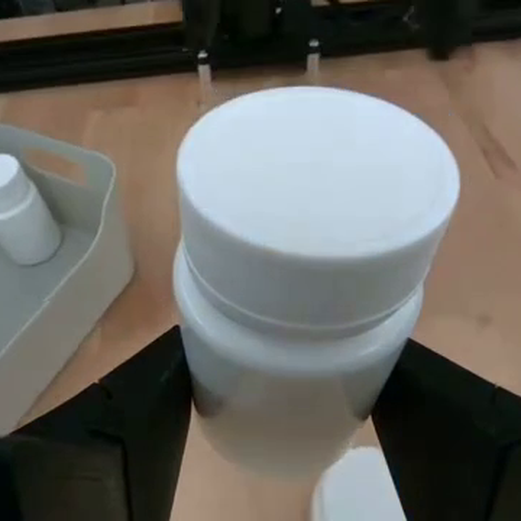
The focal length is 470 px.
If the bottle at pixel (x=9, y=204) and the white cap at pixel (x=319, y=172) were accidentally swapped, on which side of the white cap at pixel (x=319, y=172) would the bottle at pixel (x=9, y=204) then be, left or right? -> Right
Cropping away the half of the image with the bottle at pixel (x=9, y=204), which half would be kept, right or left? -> Right
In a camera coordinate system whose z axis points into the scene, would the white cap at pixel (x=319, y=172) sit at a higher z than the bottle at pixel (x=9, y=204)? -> No
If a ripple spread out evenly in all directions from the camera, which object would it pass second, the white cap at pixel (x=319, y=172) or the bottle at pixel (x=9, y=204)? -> The bottle
